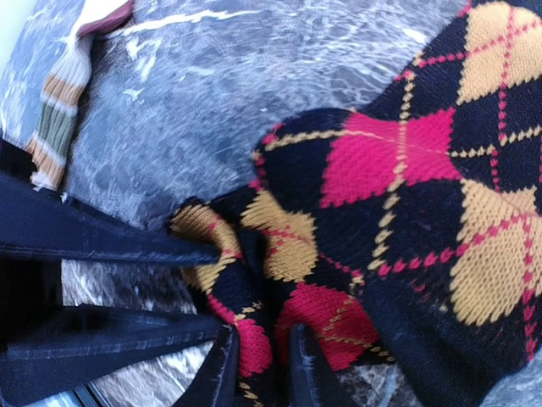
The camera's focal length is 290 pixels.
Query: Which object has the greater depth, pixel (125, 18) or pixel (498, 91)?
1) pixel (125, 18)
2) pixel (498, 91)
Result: 1) pixel (125, 18)
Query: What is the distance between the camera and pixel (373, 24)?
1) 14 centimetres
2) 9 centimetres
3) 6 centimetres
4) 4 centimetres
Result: 2) 9 centimetres
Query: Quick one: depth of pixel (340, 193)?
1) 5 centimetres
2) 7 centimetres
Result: 2) 7 centimetres
